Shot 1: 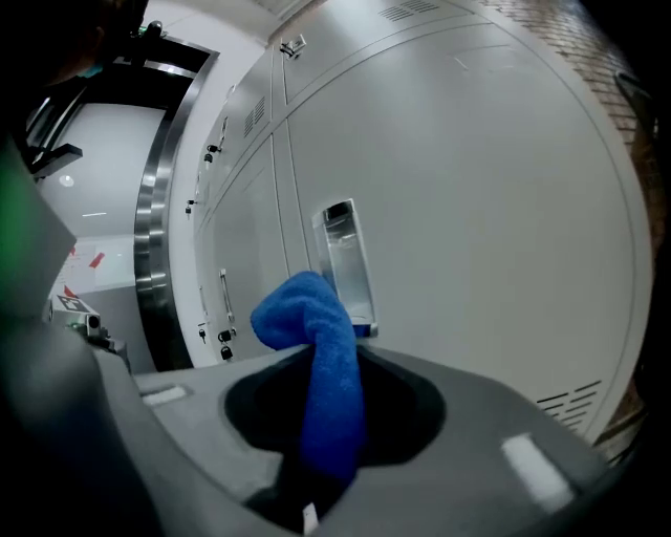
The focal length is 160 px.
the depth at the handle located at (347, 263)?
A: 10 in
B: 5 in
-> B
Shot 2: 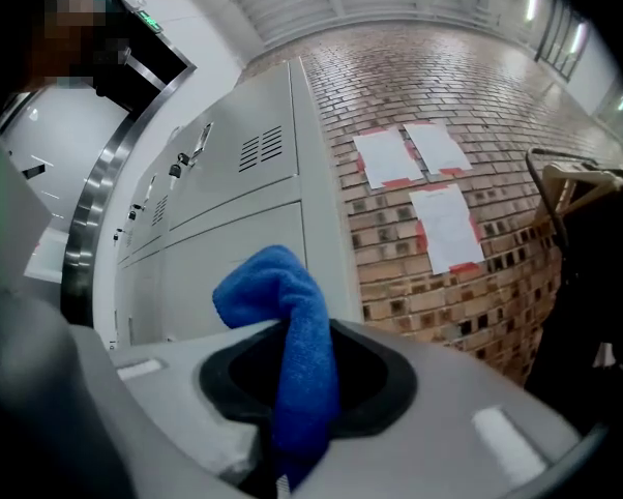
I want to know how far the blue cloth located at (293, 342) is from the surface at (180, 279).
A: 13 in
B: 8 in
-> B
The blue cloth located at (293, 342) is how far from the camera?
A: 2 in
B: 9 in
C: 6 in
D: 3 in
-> D
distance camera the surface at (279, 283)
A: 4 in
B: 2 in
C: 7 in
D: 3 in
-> A
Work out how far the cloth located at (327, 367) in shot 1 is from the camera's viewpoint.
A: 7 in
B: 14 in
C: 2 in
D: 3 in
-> D
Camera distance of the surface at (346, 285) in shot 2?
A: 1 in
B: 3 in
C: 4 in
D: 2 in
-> C
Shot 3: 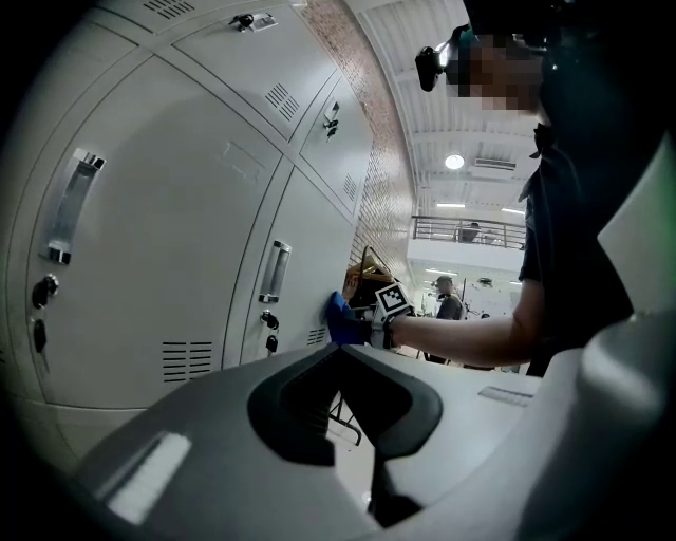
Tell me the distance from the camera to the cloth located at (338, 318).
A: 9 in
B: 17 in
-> B
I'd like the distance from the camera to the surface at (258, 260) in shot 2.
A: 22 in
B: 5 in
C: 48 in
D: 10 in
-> B
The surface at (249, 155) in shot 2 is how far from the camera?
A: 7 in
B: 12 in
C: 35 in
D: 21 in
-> A
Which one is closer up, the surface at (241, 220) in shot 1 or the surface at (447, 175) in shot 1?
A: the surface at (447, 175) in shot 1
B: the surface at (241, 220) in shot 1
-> A
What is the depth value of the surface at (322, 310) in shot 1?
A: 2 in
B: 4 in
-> B
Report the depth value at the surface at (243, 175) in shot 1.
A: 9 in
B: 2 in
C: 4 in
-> A
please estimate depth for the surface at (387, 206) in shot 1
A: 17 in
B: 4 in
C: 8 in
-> B
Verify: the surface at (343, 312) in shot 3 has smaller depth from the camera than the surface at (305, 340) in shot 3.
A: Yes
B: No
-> B
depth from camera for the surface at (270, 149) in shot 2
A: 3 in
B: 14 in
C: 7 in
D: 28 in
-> C
